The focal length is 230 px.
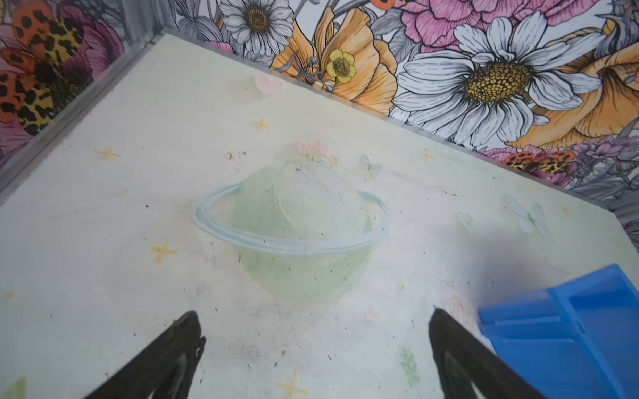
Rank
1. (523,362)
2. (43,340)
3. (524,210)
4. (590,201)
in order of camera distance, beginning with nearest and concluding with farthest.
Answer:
(43,340), (523,362), (524,210), (590,201)

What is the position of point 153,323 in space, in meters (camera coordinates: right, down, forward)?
(-0.155, 0.108, 0.220)

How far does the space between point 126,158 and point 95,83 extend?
7.19 inches

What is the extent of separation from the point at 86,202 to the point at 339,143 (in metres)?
0.34

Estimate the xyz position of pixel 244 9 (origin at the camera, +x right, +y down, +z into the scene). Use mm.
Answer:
(-130, -308, 394)

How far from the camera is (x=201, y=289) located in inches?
9.64

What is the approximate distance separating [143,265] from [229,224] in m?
0.09

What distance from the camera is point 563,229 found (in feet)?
1.67

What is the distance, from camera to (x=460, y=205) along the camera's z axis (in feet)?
1.44

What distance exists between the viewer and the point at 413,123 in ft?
1.75

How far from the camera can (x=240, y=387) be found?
221mm

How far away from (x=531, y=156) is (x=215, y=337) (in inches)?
28.79

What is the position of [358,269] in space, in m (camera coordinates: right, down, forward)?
(0.052, 0.086, 0.313)

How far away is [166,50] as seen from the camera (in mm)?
379

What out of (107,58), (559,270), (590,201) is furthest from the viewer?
(590,201)

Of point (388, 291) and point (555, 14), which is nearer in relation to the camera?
point (388, 291)

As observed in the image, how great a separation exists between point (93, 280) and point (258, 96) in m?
0.32

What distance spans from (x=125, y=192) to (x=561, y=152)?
0.83 metres

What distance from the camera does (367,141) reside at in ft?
1.43

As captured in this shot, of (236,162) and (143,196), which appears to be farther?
(236,162)

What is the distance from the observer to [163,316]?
225mm

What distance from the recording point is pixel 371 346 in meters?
0.28

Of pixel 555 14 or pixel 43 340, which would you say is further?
pixel 555 14
